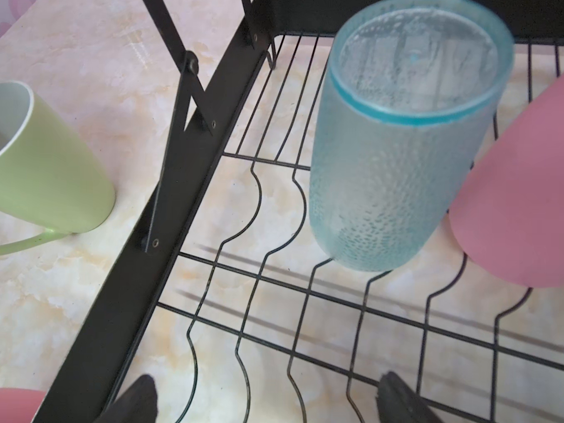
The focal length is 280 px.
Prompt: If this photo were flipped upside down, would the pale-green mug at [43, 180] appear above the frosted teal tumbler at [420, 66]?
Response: yes

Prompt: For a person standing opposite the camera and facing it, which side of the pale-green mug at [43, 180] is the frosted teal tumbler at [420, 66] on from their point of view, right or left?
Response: left

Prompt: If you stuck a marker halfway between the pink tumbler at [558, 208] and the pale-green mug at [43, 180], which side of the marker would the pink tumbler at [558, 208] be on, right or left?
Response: right

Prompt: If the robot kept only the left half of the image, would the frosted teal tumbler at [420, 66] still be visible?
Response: no

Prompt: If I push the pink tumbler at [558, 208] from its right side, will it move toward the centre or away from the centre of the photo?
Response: toward the centre

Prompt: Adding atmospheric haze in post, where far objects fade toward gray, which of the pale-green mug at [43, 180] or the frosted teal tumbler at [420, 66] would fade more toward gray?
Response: the pale-green mug

